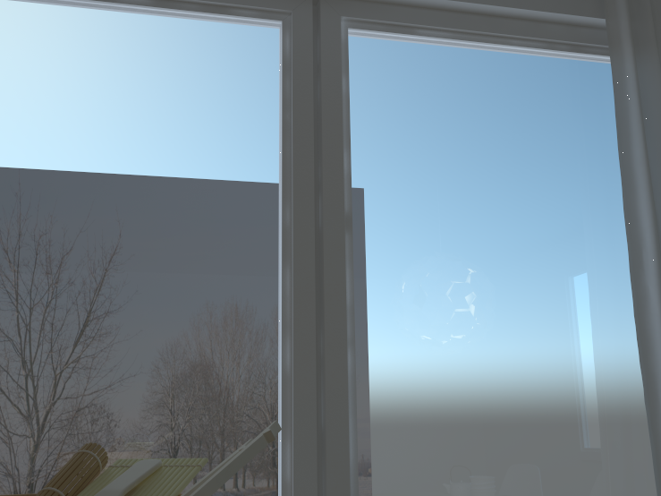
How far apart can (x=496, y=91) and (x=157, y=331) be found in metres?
1.31

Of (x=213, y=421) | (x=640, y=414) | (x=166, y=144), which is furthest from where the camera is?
(x=640, y=414)

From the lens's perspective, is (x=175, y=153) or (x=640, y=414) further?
(x=640, y=414)

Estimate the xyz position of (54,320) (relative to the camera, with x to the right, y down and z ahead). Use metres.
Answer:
(-0.72, 0.19, 2.08)

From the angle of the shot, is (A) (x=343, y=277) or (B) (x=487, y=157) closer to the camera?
(A) (x=343, y=277)

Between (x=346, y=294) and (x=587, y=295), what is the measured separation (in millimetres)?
779

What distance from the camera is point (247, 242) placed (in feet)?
7.37

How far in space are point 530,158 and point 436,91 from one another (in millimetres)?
374

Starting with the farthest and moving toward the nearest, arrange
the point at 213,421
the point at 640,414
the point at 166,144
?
the point at 640,414, the point at 166,144, the point at 213,421

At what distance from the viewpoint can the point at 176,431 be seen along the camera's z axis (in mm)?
2091

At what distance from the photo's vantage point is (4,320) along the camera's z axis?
2.05m

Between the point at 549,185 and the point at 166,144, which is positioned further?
the point at 549,185

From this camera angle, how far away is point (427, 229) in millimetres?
2388

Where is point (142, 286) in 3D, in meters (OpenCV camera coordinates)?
(-0.51, 0.10, 2.15)

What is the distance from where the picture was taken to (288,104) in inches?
92.7

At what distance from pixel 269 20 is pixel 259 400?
3.73 ft

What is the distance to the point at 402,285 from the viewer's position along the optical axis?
2.33 meters

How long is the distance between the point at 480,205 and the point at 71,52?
130 centimetres

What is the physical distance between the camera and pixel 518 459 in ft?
7.53

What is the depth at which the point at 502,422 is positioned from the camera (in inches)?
90.9

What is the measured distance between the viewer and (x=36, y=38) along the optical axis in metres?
2.23

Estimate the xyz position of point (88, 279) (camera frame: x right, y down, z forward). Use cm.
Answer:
(-64, 8, 212)

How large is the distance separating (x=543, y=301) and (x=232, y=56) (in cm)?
120
